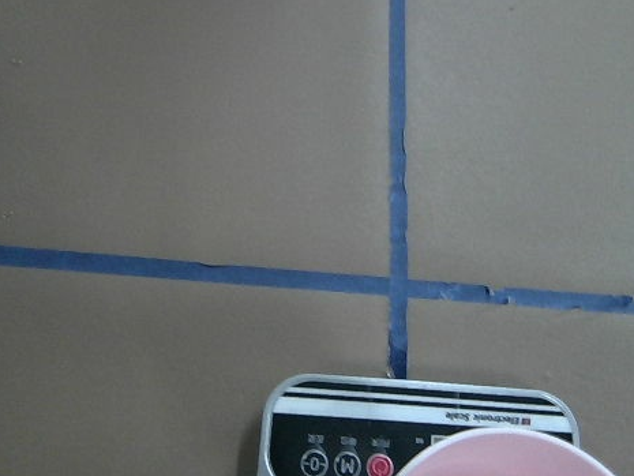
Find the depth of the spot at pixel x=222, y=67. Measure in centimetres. That's 35cm.
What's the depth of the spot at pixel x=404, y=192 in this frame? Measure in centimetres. Approximately 35cm.
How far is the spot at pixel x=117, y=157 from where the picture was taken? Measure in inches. The depth is 13in.
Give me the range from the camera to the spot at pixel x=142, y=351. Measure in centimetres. Estimated at 30cm.
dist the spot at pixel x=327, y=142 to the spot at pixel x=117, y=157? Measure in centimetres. I get 11cm.
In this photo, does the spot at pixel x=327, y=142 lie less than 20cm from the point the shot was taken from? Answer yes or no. No
